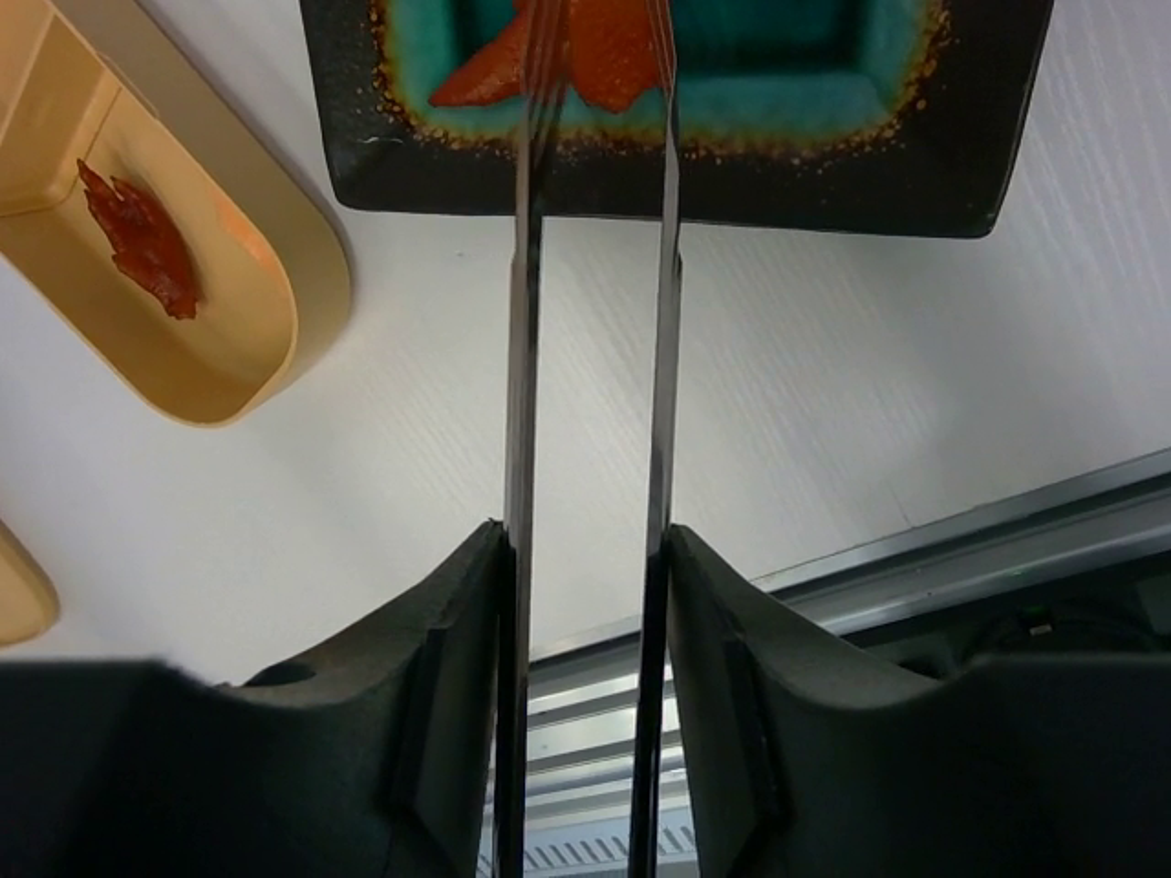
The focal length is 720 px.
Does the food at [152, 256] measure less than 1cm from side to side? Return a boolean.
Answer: False
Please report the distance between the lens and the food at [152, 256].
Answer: 28.0cm.
